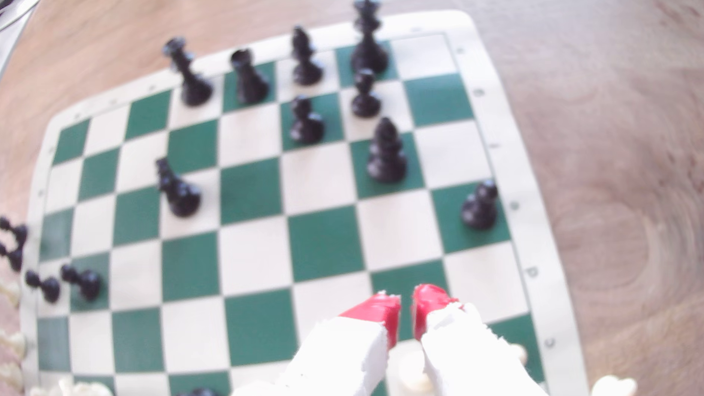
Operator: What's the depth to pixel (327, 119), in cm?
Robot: 26.6 centimeters or so.
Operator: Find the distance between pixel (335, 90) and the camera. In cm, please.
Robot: It's about 27.5 centimeters away.
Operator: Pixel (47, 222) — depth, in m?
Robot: Pixel (47, 222) sits about 0.255 meters away.
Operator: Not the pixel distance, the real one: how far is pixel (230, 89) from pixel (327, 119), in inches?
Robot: Straight line: 2.8 inches.
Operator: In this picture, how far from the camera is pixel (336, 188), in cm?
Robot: Looks like 24.5 centimeters.
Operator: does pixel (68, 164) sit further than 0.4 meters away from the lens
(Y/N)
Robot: N
